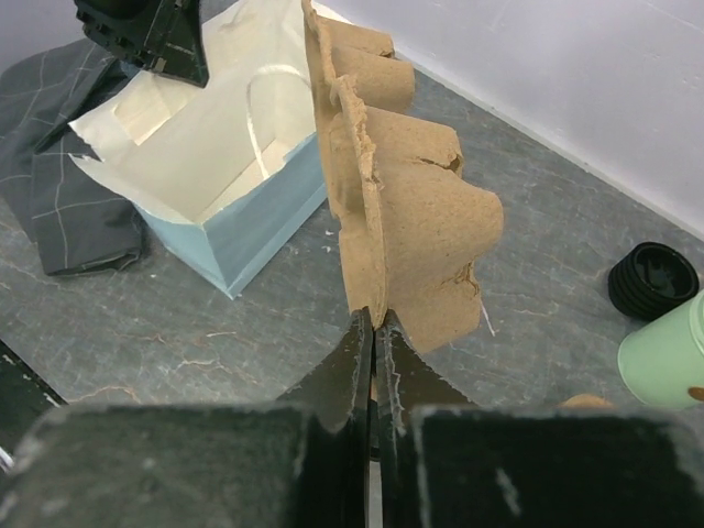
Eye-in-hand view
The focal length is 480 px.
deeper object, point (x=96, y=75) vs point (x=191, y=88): point (x=96, y=75)
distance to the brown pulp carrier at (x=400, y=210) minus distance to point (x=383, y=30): -70 centimetres
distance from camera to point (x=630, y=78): 62 centimetres
